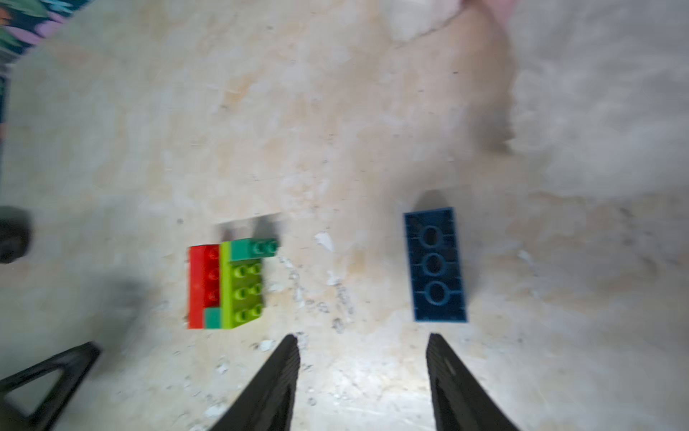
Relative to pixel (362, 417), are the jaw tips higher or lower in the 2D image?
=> higher
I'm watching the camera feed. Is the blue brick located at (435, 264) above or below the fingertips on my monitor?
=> above
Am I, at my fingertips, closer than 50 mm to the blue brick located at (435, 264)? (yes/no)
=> no
